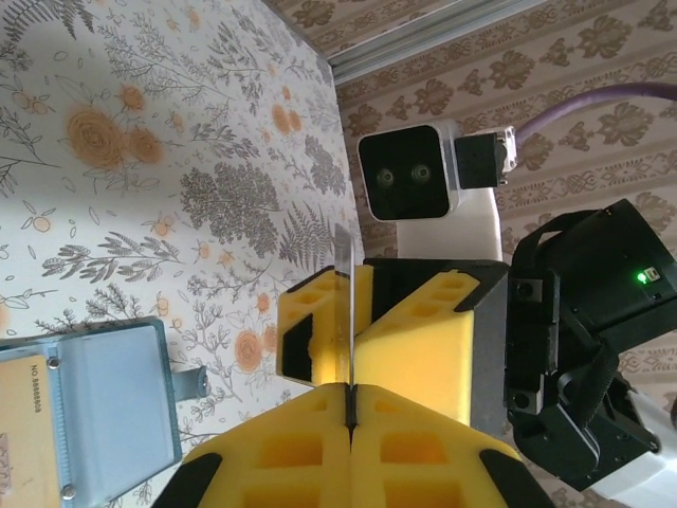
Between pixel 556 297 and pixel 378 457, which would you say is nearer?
pixel 378 457

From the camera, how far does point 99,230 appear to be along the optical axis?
0.280 meters

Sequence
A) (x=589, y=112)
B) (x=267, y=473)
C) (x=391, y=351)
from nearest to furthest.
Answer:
(x=267, y=473), (x=391, y=351), (x=589, y=112)

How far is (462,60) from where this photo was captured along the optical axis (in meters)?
0.717

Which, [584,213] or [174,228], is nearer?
[584,213]

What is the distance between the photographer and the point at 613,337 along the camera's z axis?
0.229 m

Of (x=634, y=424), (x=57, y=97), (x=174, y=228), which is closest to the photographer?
(x=634, y=424)

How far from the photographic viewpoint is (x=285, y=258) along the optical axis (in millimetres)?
485

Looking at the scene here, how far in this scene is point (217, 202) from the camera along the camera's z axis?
0.395 m

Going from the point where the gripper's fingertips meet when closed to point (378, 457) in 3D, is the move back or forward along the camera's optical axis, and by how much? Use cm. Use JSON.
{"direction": "back", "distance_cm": 3.2}

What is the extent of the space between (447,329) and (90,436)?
9.09 inches

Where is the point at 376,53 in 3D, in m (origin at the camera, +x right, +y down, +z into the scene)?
(0.063, -0.371, 0.757)

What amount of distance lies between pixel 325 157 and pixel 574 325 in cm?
48.8

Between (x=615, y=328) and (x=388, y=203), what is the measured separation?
149mm

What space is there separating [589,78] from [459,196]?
0.610 metres

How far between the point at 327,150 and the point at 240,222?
0.287m

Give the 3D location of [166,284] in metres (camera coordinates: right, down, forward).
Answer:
(-0.138, 0.023, 0.323)

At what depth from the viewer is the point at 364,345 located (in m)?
0.114

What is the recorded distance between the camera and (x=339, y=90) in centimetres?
82.4

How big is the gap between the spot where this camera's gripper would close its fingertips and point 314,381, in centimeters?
4.8

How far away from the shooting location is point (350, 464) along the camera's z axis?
61mm

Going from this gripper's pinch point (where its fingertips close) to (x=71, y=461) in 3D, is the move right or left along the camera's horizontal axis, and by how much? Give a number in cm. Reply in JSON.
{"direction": "left", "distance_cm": 15.3}

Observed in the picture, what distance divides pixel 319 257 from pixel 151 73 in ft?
0.985

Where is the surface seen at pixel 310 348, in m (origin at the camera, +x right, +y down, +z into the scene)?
(-0.011, 0.032, 0.139)

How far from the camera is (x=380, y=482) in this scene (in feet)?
0.181

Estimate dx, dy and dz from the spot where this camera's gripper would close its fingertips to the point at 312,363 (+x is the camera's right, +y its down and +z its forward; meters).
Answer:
(-0.012, 0.003, 0.046)

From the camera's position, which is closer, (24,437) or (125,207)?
(24,437)
